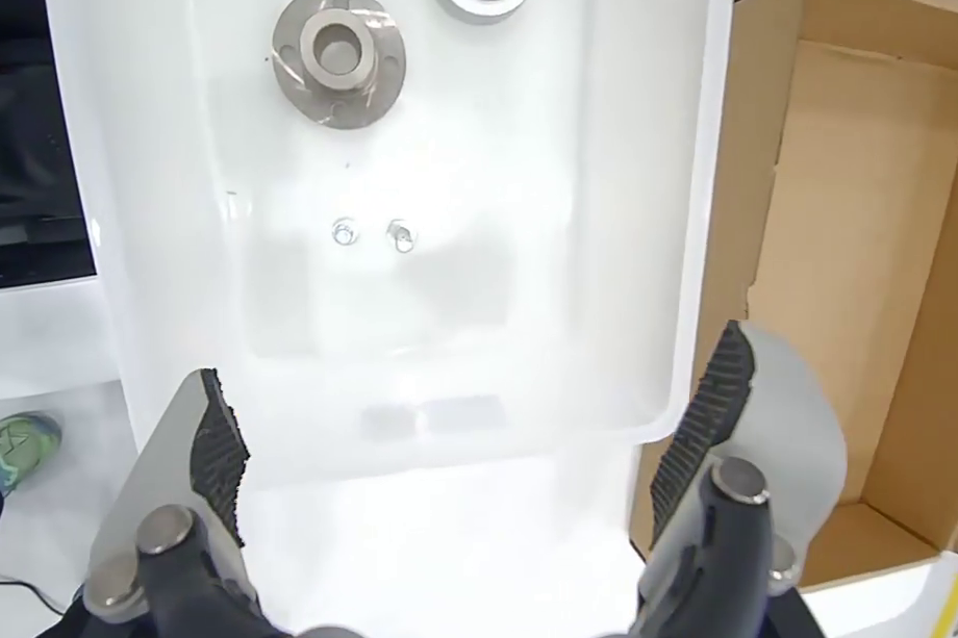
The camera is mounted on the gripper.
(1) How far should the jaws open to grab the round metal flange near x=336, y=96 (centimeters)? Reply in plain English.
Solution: From the image, the width of the round metal flange near x=336, y=96 is estimated at 5.6 cm.
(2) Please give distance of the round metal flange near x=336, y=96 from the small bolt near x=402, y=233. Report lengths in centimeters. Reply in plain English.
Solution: The distance separating the round metal flange near x=336, y=96 and the small bolt near x=402, y=233 is roughly 6.7 cm.
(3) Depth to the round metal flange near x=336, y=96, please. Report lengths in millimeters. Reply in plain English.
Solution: Seen from the camera, the round metal flange near x=336, y=96 lies at a depth of 209 mm.
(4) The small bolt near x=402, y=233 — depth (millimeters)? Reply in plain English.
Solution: The distance between the lens and the small bolt near x=402, y=233 is 248 mm.
